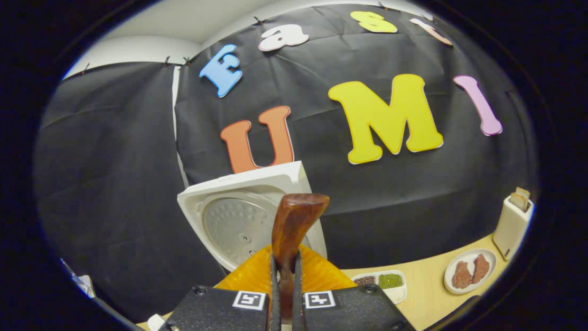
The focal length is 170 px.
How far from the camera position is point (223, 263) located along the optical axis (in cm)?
25.5

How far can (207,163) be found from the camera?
2.153ft

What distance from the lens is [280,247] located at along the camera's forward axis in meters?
0.101

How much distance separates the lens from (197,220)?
0.246m

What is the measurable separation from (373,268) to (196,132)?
90.8 centimetres

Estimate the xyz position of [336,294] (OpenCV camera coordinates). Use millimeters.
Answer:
(23, 70, 57)

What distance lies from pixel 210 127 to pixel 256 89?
27.6 centimetres

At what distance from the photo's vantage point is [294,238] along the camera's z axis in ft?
0.325

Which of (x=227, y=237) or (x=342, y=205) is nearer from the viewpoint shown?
(x=227, y=237)

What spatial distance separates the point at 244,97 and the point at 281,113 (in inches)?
7.87

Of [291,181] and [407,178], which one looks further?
[407,178]

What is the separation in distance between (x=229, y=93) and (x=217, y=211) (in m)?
0.636

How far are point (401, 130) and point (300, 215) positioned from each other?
0.523 m

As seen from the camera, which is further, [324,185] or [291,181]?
[324,185]

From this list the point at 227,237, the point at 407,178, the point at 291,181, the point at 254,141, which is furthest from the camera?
the point at 254,141

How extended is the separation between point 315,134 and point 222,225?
1.377ft

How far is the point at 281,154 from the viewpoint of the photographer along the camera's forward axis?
0.581 meters

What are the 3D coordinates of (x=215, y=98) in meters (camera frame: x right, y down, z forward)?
(-0.354, -0.361, 0.670)

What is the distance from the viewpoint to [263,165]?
60.4 cm

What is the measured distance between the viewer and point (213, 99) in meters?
0.672

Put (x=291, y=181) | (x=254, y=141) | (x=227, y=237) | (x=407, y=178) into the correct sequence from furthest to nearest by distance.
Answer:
(x=254, y=141), (x=407, y=178), (x=227, y=237), (x=291, y=181)

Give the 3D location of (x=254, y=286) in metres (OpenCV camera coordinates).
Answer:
(-0.021, 0.078, 0.071)

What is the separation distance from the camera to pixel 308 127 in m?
0.548
